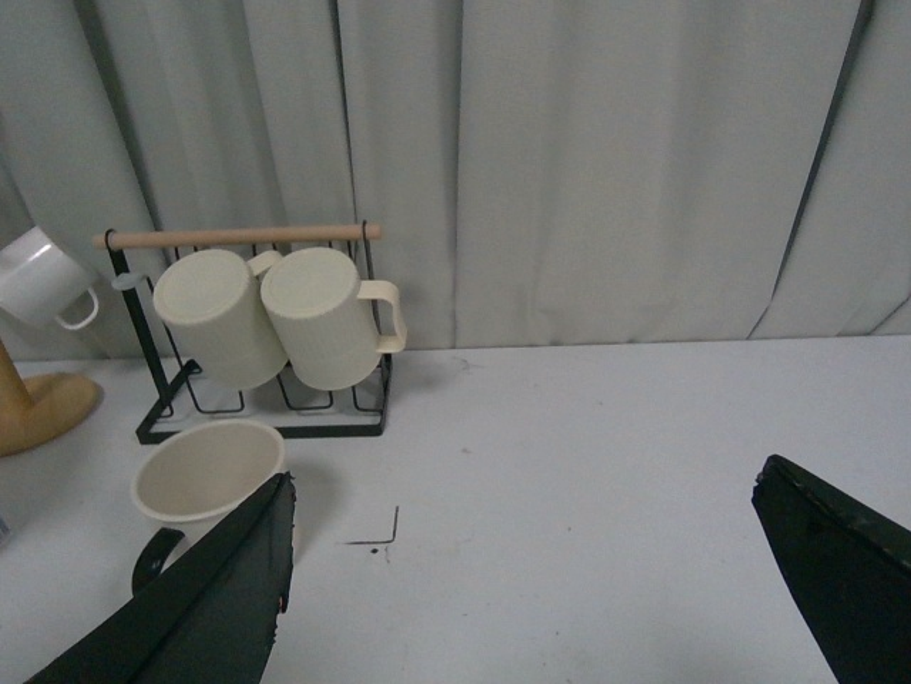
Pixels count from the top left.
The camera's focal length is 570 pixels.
Current distance from fingertips to the cup near (207, 295)? Round it. Reply in plain English.
The cup near (207, 295) is 0.37 metres away.
